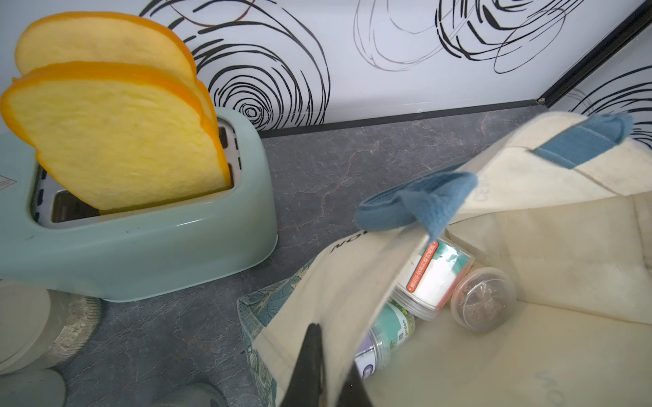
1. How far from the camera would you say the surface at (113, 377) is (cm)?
Around 25.9 cm.
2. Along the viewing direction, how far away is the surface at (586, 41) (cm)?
Around 47.9 cm.
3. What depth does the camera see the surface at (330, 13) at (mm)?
Around 323 mm.
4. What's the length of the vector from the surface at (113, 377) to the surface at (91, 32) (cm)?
Around 32.2 cm.
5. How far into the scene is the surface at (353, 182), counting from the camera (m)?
Around 0.407 m.
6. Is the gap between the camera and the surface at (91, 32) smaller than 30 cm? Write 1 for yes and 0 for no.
1
